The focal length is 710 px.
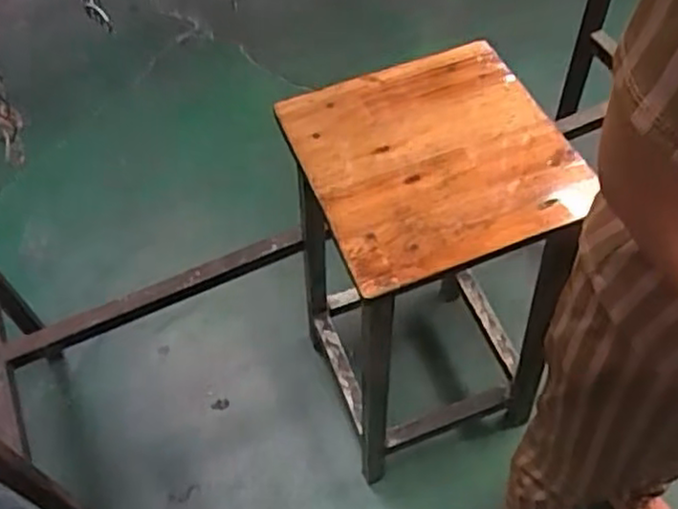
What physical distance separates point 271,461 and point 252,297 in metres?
0.303

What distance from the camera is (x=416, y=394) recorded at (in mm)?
1329

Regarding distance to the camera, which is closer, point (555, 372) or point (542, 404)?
point (555, 372)

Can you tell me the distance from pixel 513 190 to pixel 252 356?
2.301 feet

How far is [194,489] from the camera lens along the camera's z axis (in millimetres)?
1214

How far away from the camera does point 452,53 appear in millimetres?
880

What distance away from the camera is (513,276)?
140.7cm

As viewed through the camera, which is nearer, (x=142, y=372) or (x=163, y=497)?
(x=163, y=497)

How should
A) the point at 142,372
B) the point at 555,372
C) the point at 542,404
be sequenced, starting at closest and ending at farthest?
1. the point at 555,372
2. the point at 542,404
3. the point at 142,372

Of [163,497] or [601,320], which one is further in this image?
[163,497]

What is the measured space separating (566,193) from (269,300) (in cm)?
70.2

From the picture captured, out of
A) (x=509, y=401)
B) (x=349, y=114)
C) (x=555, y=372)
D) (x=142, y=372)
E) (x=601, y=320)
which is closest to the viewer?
(x=601, y=320)

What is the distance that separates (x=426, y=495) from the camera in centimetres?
117.7

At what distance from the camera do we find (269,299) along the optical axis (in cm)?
133.0

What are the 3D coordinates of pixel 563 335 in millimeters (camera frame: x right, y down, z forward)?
(201, 72, 632)

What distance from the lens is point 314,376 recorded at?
4.192 feet

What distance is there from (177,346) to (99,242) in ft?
1.153

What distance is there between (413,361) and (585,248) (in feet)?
2.687

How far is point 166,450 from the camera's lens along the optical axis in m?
1.266

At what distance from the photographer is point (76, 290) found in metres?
1.534

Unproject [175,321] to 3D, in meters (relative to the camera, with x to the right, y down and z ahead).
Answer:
(-0.315, 0.130, 1.363)

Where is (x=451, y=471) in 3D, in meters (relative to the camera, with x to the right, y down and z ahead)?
(0.191, 0.367, 1.197)

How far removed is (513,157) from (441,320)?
0.605m
